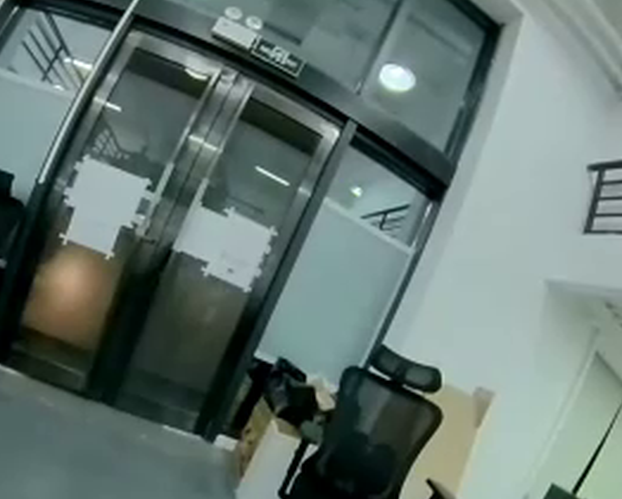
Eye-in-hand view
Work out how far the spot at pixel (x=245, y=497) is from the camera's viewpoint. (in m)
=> 1.55 meters.
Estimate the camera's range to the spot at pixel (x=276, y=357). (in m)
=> 2.45 meters.
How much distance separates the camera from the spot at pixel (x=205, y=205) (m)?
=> 2.30 meters.
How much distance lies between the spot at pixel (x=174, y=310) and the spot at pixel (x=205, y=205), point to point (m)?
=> 0.70 meters.
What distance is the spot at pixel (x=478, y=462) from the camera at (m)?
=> 2.54 meters.
